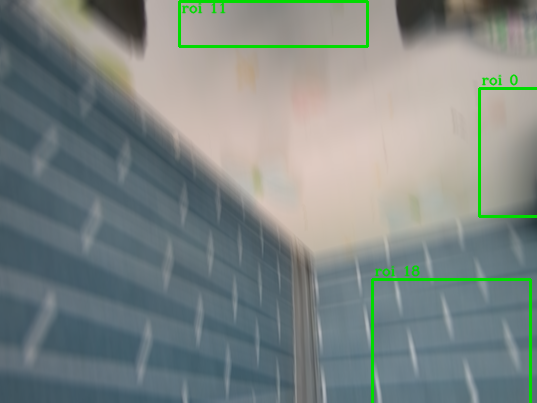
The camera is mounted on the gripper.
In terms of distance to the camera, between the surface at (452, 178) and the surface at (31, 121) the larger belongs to the surface at (452, 178).
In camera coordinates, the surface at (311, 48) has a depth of 23 cm.
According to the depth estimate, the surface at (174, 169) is 38 cm from the camera.
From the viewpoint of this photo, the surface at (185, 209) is 37 cm away.
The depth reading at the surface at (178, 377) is 29 cm.
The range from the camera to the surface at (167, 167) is 36 cm.
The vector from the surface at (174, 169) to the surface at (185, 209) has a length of 6 cm.
